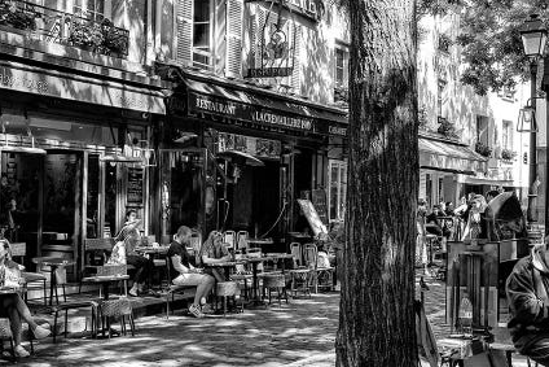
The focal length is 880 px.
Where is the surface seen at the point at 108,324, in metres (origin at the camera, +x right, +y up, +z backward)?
(-2.08, -1.76, -10.89)

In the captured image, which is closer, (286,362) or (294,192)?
(286,362)

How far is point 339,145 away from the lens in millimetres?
26383

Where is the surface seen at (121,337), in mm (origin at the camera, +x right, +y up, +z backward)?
(-1915, -1923, -10893)

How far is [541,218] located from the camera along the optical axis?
21458mm

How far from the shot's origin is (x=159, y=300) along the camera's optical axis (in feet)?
45.4

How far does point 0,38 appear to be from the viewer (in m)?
13.7

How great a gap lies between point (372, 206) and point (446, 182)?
33.1 metres

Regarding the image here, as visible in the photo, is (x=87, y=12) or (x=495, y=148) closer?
(x=87, y=12)

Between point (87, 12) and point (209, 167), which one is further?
point (209, 167)

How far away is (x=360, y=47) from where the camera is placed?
15.9 ft

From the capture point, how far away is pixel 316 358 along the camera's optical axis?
9083mm

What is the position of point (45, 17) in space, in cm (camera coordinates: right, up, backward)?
(-389, 282, -1494)

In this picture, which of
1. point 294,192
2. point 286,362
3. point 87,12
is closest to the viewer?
point 286,362

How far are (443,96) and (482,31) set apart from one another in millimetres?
8543

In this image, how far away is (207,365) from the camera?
901cm

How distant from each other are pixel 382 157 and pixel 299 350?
5594mm

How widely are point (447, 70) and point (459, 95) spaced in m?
1.88

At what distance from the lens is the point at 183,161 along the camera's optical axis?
18616 mm

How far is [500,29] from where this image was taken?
26245 mm

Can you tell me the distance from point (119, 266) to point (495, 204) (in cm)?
515

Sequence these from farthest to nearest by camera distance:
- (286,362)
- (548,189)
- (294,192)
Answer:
(294,192), (548,189), (286,362)

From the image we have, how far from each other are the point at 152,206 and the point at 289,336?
7.29 m
